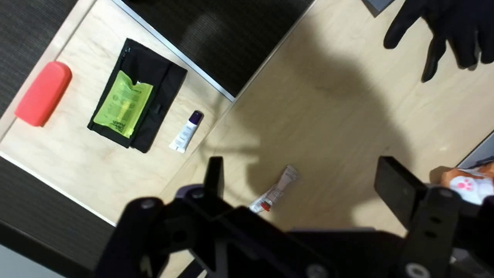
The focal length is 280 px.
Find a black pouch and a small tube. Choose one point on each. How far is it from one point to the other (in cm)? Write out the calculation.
Black pouch: at (148, 68), depth ≈ 45.9 cm
Small tube: at (179, 145), depth ≈ 50.3 cm
Difference across the image ≈ 13.1 cm
Depth difference = 50.3 − 45.9 = 4.4 cm
Straight-line distance = √(difference across the image² + depth difference²) = √(13.1² + 4.4²) = 13.8 cm
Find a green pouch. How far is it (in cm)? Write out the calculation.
Location: (120, 110)
Edges: (111, 129), (133, 84)
Apparent size = √((133 − 111)² + (129 − 84)²) = 50 px
Actual size ≈ 8.4 cm
Distance from the camera = focal length × actual size ÷ apparent size = 280 × 8.4 ÷ 50 = 47.0 cm
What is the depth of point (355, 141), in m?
0.451
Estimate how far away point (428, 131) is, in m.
0.454
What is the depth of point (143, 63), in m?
0.455
